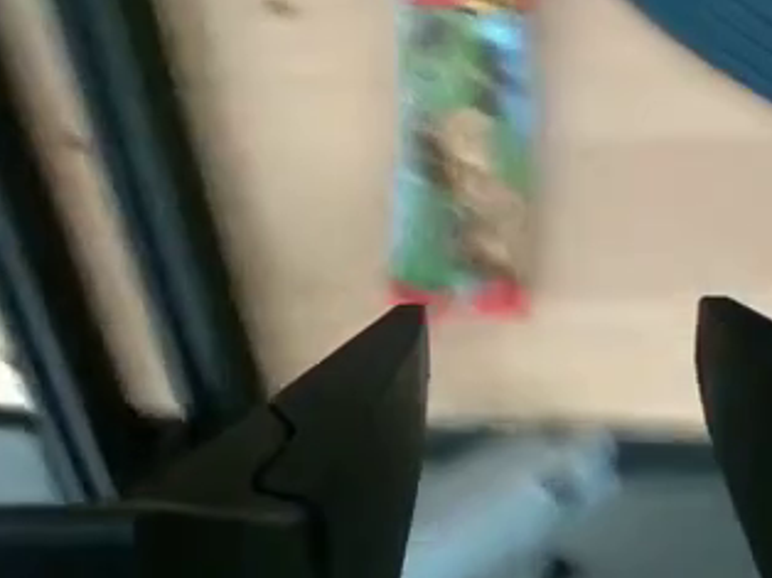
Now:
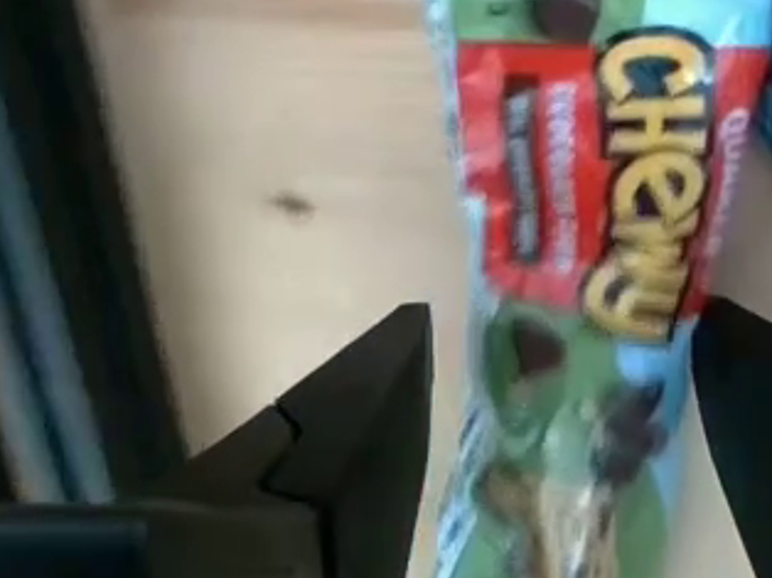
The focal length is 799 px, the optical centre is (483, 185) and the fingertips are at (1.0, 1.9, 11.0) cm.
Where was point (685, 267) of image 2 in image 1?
out of view
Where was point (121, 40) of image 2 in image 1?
out of view
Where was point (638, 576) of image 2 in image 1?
[515, 180]
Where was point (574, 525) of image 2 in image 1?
[466, 139]
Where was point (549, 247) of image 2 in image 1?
out of view
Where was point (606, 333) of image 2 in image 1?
[475, 16]
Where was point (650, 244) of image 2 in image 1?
out of view
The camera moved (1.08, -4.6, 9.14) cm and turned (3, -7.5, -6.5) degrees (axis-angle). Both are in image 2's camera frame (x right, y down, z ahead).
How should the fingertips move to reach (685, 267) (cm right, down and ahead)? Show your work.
In image 1: out of view, so can't triangulate
Estimated depth: about 9.3 cm
Right of the camera = (x - centre x) * depth / focal length = (685 - 483) * 9.3 / 799 = 2.4 cm
Down from the camera = (y - centre y) * depth / focal length = (267 - 185) * 9.3 / 799 = 1.0 cm
From the fingertips = (right, down, depth) - fingertips = (2.4, 1.0, 9.3) - (1.0, 1.9, 11.0) = (1.4, -0.9, -1.7) cm
If I closed now, would that point be between the fingertips? maybe
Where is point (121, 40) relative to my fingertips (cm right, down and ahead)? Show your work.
In image 1: out of view, so can't triangulate
Estimated depth: about 14.5 cm
Right of the camera = (x - centre x) * depth / focal length = (121 - 483) * 14.5 / 799 = -6.6 cm
Down from the camera = (y - centre y) * depth / focal length = (40 - 185) * 14.5 / 799 = -2.6 cm
From the fingertips = (right, down, depth) - fingertips = (-6.6, -2.6, 14.5) - (1.0, 1.9, 11.0) = (-7.6, -4.5, 3.5) cm
If I closed now, would that point be between the fingertips? no
